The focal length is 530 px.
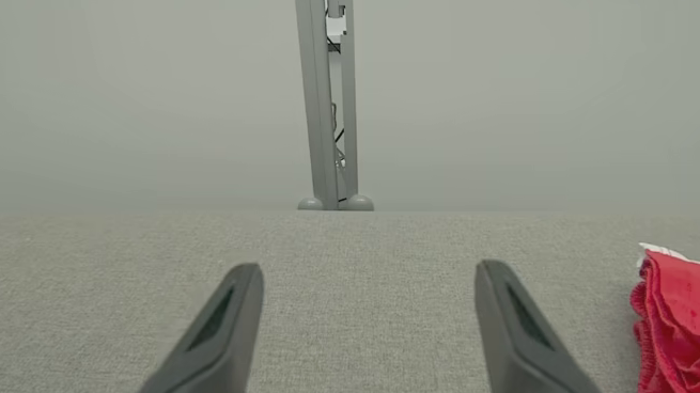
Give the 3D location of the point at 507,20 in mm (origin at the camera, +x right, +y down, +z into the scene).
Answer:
(193, -217, 661)

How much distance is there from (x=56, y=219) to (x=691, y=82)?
29.35 inches

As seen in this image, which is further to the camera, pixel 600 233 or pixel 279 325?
pixel 600 233

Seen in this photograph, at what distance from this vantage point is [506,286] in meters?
0.095

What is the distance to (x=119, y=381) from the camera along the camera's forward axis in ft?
0.915

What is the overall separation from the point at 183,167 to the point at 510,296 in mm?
743

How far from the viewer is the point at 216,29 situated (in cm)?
69.3

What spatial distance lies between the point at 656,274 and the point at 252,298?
0.263 metres

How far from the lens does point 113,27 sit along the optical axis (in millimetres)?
702

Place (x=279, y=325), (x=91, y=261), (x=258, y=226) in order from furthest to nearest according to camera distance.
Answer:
(x=258, y=226) > (x=91, y=261) > (x=279, y=325)

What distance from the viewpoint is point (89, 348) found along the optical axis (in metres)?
0.303

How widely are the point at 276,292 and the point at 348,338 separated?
70mm

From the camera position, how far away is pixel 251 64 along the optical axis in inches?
27.92

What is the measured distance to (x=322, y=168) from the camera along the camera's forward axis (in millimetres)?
768

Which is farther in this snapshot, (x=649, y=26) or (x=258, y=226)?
(x=649, y=26)

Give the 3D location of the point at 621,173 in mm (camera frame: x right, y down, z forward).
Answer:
(378, -32, 729)

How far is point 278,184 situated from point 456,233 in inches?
15.99

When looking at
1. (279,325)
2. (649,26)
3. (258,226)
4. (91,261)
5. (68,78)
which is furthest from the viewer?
(68,78)

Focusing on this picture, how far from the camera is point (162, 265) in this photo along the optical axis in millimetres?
389

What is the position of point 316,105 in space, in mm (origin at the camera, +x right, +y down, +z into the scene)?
(-45, -124, 728)

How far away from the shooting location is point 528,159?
0.735 m

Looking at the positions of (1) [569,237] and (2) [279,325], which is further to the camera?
(1) [569,237]

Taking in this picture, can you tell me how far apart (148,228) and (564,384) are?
1.417ft
